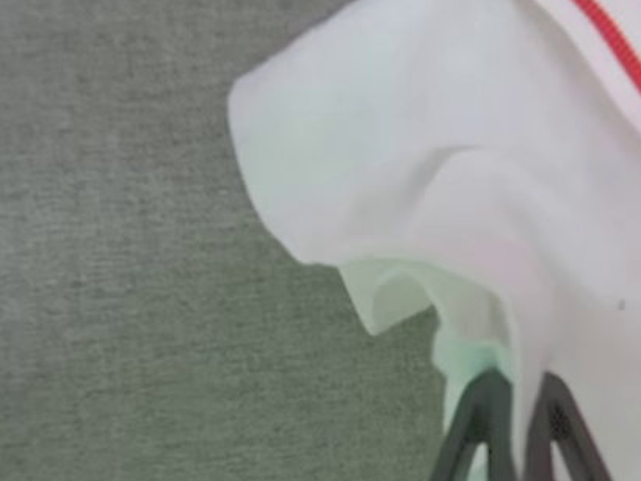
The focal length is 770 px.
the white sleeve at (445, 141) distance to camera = 139 millimeters
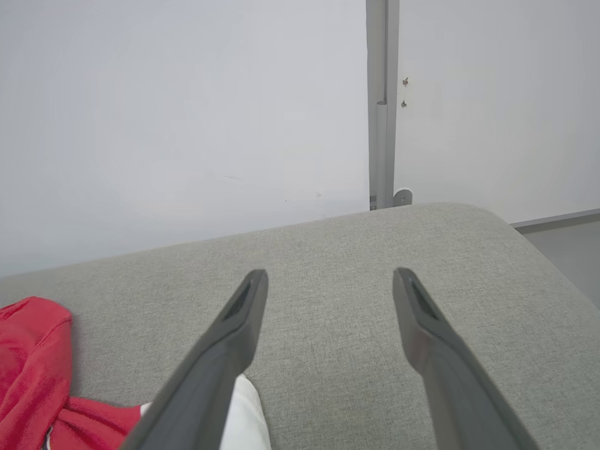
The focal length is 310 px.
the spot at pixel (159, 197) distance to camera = 545 millimeters
